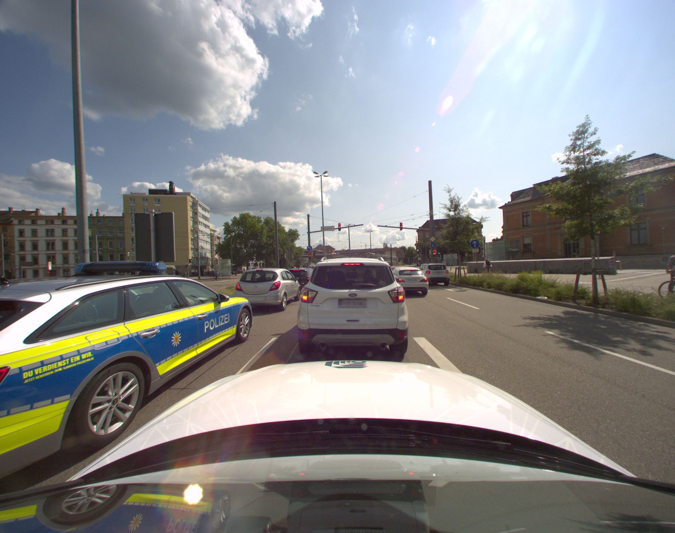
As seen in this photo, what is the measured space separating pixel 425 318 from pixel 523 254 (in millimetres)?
45280

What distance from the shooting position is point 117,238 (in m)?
67.4

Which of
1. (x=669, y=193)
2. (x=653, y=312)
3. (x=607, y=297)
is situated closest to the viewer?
(x=653, y=312)

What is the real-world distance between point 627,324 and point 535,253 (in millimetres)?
42598

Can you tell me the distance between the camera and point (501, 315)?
7.49m

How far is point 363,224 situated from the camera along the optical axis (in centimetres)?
3081

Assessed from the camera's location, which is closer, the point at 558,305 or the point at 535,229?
the point at 558,305

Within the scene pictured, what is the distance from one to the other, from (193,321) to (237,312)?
1.19 meters

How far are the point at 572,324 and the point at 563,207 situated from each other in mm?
5046

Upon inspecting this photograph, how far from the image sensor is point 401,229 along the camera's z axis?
92.3 feet

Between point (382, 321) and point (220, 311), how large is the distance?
2690 mm

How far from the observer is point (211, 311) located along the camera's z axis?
3.92 meters

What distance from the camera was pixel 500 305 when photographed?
9289 millimetres

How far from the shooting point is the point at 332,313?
3.68m

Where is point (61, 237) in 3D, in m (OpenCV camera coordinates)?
(-72.13, -6.96, 64.87)

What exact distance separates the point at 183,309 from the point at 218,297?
85 centimetres

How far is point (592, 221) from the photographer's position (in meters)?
8.39

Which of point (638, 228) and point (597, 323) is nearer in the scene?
point (597, 323)

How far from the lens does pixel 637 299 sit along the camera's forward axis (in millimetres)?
6888

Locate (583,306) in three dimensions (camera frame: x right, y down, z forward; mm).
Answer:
(7734, 1317, 8083)

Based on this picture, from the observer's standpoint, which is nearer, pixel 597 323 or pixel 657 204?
pixel 597 323

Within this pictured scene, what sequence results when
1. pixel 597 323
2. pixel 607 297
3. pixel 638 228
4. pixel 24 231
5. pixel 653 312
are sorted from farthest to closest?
pixel 24 231 → pixel 638 228 → pixel 607 297 → pixel 653 312 → pixel 597 323

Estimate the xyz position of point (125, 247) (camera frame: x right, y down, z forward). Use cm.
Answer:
(-5815, -473, 6777)
